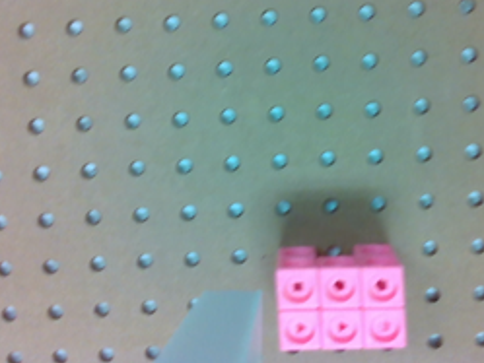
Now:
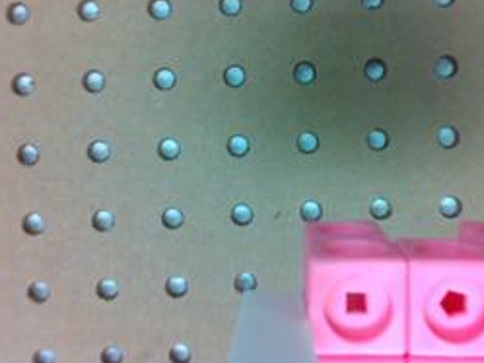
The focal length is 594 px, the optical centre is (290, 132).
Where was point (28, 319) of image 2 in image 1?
[93, 329]
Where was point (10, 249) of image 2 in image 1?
[81, 282]
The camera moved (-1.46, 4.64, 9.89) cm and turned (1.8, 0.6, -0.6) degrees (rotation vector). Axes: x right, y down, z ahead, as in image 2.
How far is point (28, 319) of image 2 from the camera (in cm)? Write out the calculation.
Same point in image 1: (93, 329)
Lens distortion: small
Corrected for the turn = (93, 329) rotated by (-1.8, -0.6, 0.6) degrees = (82, 349)
Disparity in x = 82 - 28 = 54 px
Pixels from centre = 82 - 290 = -208 px
Depth = (focal length * move right - pixels from centre * move ahead) / disparity = (594 * (-1.46) - (-208) * 9.89) / 54 = (-867.24 - (-2057.12)) / 54 = 1189.88 / 54 = 22.0 cm
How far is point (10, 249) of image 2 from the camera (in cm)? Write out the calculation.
Same point in image 1: (81, 282)
Lens distortion: small
Corrected for the turn = (81, 282) rotated by (-1.8, -0.6, 0.6) degrees = (71, 300)
Disparity in x = 71 - 10 = 61 px
Pixels from centre = 71 - 290 = -219 px
Depth = (focal length * move right - pixels from centre * move ahead) / disparity = (594 * (-1.46) - (-219) * 9.89) / 61 = (-867.24 - (-2165.91)) / 61 = 1298.67 / 61 = 21.3 cm
